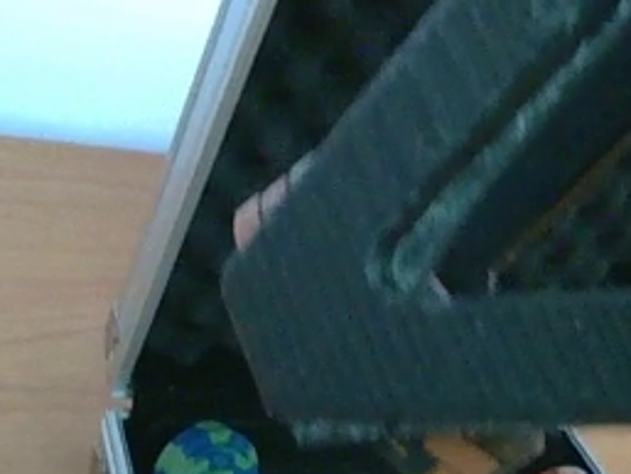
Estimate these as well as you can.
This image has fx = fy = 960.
Work out whether the spot at (445, 224) or the spot at (187, 458) is the more distant one. Reply in plain English.
Of the spot at (445, 224) and the spot at (187, 458), the more distant from the viewpoint is the spot at (187, 458).
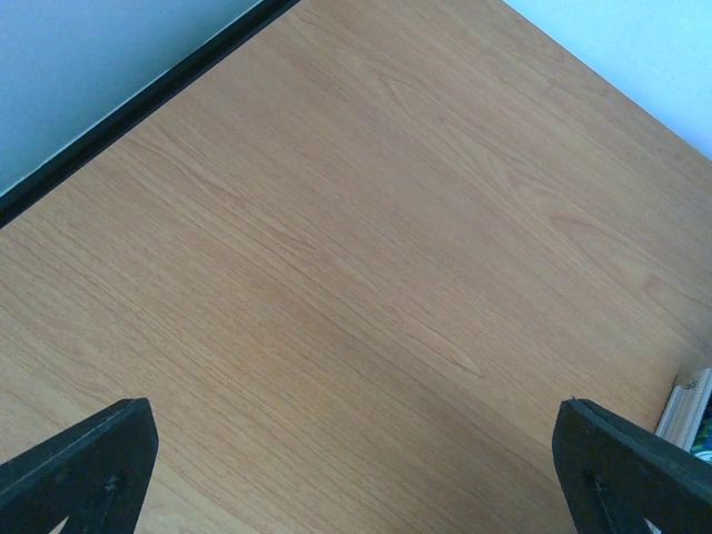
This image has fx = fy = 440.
Work out whether the spot at (619, 75) or the spot at (659, 401) is the more distant one. Reply in plain English.
Of the spot at (619, 75) and the spot at (659, 401), the more distant from the viewpoint is the spot at (619, 75).
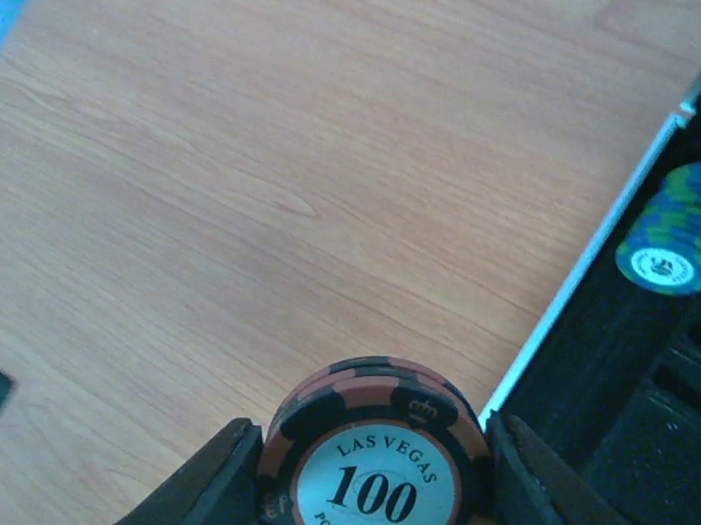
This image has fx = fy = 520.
Work out whether the spot at (627, 223) or the spot at (260, 464) is the more distant one. Reply in plain English.
Of the spot at (627, 223) and the spot at (260, 464), the more distant from the viewpoint is the spot at (627, 223).
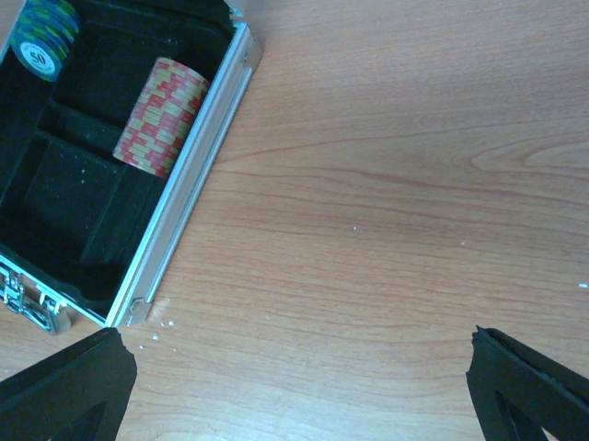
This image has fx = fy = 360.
Work out whether the spot at (412, 96) or the spot at (12, 192) is the more distant one. Reply in plain English.
Of the spot at (412, 96) and the spot at (12, 192), the more distant from the viewpoint is the spot at (12, 192).
